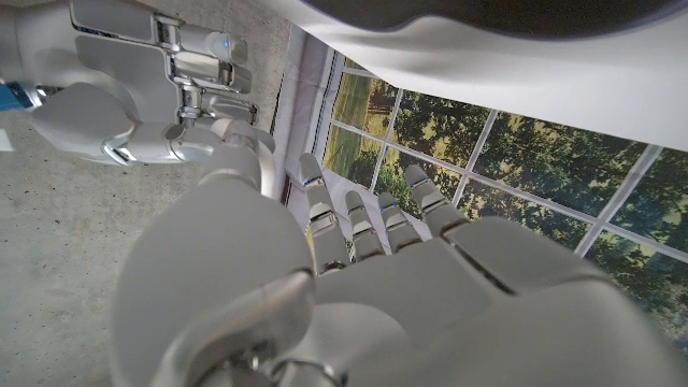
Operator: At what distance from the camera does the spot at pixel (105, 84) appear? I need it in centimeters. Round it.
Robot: 17 centimeters.
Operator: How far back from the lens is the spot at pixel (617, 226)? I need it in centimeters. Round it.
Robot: Roughly 35 centimeters from the viewpoint.
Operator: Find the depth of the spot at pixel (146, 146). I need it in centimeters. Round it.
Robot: It's 14 centimeters away.
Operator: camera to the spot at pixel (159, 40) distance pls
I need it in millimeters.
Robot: I'd estimate 177 millimeters.
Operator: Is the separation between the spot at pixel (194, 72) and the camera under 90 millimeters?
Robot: nope
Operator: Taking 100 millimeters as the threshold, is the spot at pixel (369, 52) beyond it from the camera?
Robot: yep
